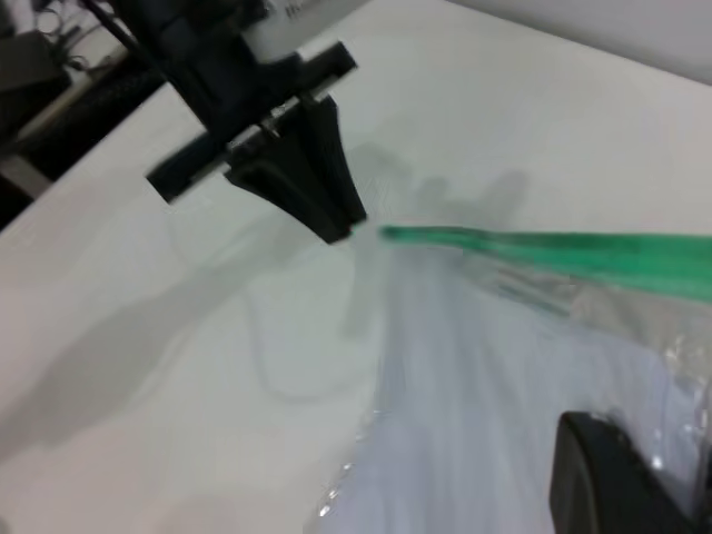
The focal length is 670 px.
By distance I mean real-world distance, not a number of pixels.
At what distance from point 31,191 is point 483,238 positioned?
3.693ft

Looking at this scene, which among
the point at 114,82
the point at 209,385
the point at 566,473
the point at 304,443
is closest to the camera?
the point at 566,473

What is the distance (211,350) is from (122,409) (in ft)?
0.296

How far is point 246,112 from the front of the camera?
0.343 metres

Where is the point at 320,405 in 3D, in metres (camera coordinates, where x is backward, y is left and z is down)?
(-0.451, 0.019, 0.089)

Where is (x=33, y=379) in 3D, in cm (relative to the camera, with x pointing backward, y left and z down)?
(-64.0, 29.6, 10.0)

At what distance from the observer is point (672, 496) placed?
0.116m

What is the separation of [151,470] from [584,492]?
450mm

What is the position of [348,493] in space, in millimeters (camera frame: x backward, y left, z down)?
(-403, 1, 131)

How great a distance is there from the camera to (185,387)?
0.529 metres

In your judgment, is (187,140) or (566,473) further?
(187,140)

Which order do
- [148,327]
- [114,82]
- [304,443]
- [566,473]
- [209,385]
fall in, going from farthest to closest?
[114,82]
[148,327]
[209,385]
[304,443]
[566,473]

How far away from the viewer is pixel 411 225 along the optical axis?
505 millimetres

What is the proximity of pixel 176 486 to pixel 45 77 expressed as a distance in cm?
102.3

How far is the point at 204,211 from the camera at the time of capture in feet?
2.159

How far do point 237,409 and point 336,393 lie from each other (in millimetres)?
82

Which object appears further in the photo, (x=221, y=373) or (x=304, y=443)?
(x=221, y=373)

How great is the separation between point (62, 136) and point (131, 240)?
709mm

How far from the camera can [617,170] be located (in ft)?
1.433

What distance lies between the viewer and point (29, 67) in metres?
1.294

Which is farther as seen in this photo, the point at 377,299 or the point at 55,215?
the point at 55,215

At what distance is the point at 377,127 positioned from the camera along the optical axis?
1.951ft

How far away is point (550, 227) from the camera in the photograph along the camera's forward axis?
439mm
